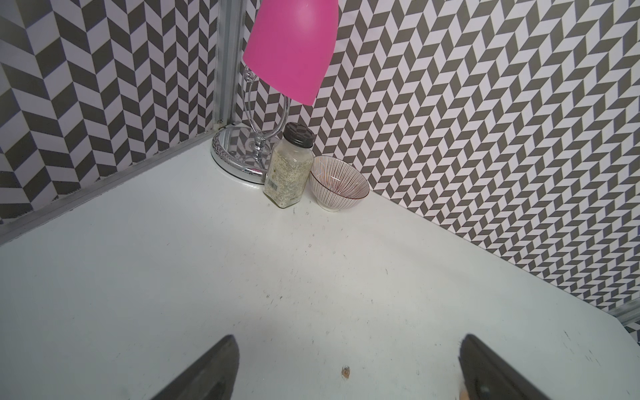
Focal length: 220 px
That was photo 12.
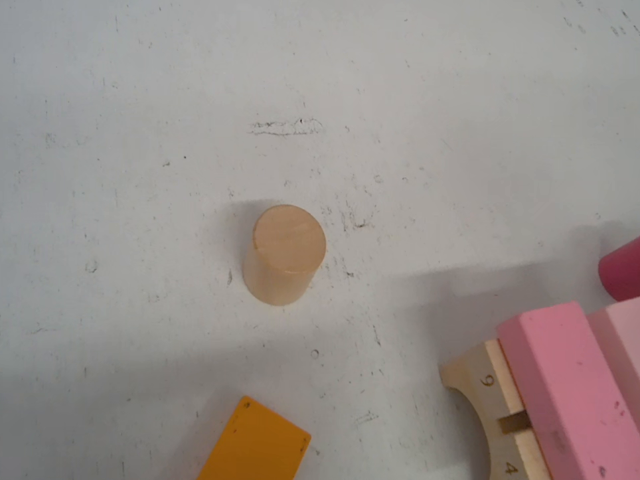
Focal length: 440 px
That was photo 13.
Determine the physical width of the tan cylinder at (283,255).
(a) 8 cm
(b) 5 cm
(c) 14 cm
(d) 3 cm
d
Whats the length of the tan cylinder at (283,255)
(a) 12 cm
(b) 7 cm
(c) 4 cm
c
